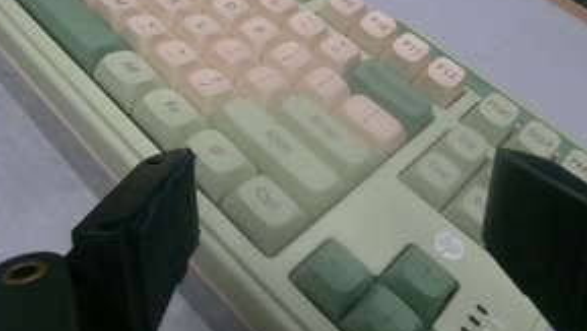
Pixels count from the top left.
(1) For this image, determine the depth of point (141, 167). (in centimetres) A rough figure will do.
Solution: 9
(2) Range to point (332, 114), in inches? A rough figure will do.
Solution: 7
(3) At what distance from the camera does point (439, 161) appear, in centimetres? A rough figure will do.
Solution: 16
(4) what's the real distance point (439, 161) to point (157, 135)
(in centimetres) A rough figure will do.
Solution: 10
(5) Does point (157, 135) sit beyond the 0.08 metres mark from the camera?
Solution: yes
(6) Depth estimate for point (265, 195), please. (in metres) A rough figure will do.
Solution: 0.13
